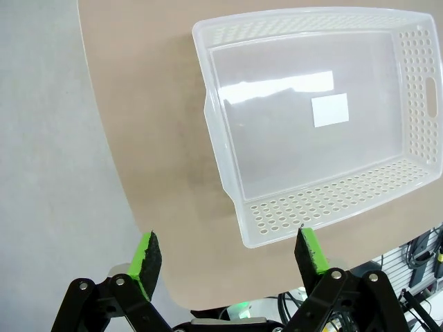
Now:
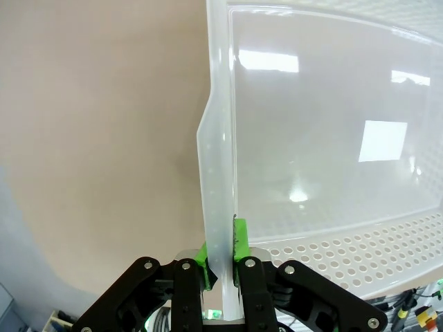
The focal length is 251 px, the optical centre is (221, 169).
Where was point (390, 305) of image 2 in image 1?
[430, 252]
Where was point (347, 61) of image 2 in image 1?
[408, 65]
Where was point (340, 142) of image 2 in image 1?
[411, 111]
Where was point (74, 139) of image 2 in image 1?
[245, 139]
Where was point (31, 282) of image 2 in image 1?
out of view
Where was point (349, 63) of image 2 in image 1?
[409, 65]
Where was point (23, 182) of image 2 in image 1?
[162, 201]
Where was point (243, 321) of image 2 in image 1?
on the gripper
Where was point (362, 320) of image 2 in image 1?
on the gripper
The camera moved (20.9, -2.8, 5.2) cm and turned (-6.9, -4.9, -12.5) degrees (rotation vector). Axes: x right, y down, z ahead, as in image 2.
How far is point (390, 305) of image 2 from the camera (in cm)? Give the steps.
Same point in image 1: (430, 252)
Lens distortion: too large to triangulate
Depth ~ 52.7 cm
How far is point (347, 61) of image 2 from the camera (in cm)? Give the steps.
Same point in image 1: (408, 65)
Lens distortion: too large to triangulate
Depth ~ 16.2 cm
